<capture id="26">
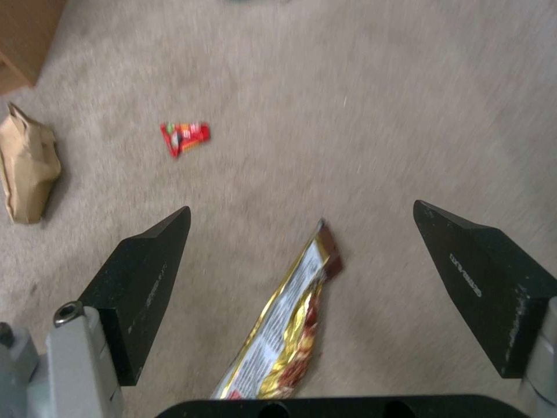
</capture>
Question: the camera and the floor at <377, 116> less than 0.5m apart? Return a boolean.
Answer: true

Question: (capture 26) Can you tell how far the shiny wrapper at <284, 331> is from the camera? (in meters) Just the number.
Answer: 0.290

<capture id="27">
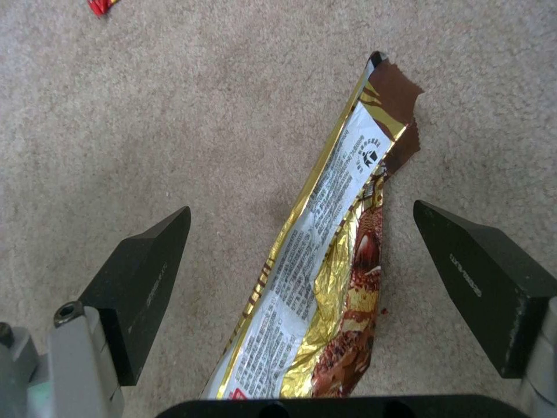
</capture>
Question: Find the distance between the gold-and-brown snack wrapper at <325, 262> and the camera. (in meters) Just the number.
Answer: 0.151

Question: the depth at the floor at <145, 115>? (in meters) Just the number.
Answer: 0.223

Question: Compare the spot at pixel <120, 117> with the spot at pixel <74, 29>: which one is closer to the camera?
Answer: spot at pixel <120, 117>

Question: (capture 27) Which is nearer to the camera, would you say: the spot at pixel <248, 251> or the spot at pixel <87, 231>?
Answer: spot at pixel <248, 251>

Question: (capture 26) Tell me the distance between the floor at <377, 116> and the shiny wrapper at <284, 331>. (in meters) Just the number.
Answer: 0.239

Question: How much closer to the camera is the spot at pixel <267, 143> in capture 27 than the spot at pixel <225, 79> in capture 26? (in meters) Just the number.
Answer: 0.283

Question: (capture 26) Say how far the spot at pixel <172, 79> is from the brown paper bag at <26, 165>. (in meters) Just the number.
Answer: 0.243

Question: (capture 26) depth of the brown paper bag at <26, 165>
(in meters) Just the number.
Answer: 0.429

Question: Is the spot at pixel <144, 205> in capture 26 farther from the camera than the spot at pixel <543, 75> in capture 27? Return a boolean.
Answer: true

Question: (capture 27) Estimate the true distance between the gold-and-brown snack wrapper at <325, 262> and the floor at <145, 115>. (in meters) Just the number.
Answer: 0.167

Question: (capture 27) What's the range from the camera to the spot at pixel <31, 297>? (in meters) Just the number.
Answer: 0.226

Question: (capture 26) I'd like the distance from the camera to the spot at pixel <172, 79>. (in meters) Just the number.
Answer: 0.504

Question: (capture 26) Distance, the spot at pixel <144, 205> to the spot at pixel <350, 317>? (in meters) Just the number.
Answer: 0.308

